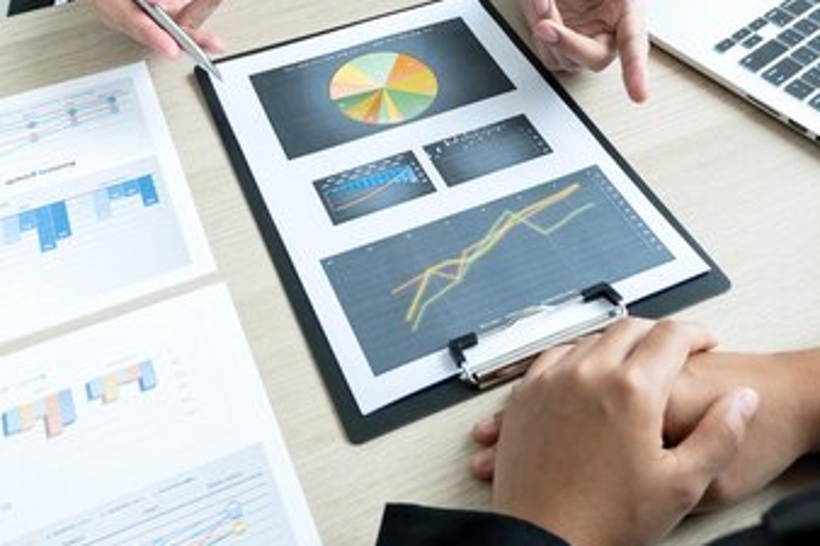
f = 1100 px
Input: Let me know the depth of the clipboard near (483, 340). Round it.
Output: 52 cm
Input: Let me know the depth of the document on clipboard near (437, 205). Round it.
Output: 59 cm
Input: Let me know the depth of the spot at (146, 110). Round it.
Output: 66 cm
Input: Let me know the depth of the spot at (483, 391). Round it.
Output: 51 cm
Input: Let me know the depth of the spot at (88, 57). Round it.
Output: 70 cm
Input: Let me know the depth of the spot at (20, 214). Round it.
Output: 59 cm
